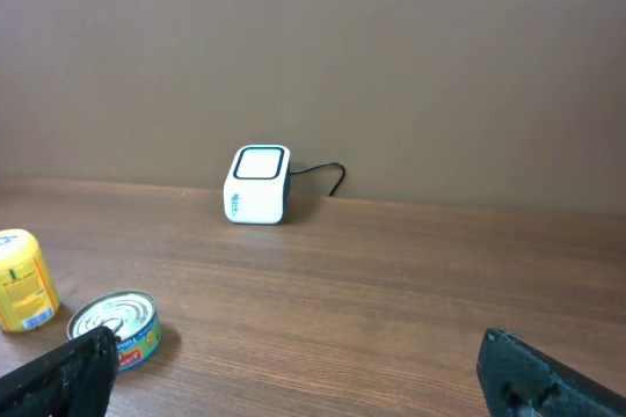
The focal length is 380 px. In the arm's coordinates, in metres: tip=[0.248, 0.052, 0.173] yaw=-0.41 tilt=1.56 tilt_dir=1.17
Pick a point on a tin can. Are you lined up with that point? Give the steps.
Tin can: at (122, 312)
Going straight down, the gripper lands: below the picture
Offset right in the picture ≈ -0.167 m
Offset up in the picture ≈ 0.194 m
Picture right, in the arm's axes = (cos(yaw), sin(yaw)) = (cos(-0.41), sin(-0.41)) = (0.917, -0.399)
Picture up, in the arm's axes = (-sin(yaw), cos(yaw)) = (0.399, 0.917)
Move = offset right × picture right + offset up × picture up = -0.167 × (0.917, -0.399) + 0.194 × (0.399, 0.917) = (-0.076, 0.245) m
New position = tip + move = (0.248, 0.052) + (-0.076, 0.245) = (0.172, 0.297) m
Length of the move = √((-0.076)² + 0.245²) = 0.257 m
Lined up (within 0.02 m)? 0.257 ≥ 0.02, so no
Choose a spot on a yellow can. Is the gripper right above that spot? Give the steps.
Yellow can: at (4, 260)
Going straight down, the gripper lands: below the picture
Offset right in the picture ≈ -0.271 m
Offset up in the picture ≈ 0.210 m
Picture right, in the arm's axes = (cos(yaw), sin(yaw)) = (cos(-0.41), sin(-0.41)) = (0.917, -0.399)
Picture up, in the arm's axes = (-sin(yaw), cos(yaw)) = (0.399, 0.917)
Move = offset right × picture right + offset up × picture up = -0.271 × (0.917, -0.399) + 0.210 × (0.399, 0.917) = (-0.165, 0.301) m
New position = tip + move = (0.248, 0.052) + (-0.165, 0.301) = (0.083, 0.353) m
Length of the move = √((-0.165)² + 0.301²) = 0.343 m
Lined up (within 0.02 m)? 0.343 ≥ 0.02, so no
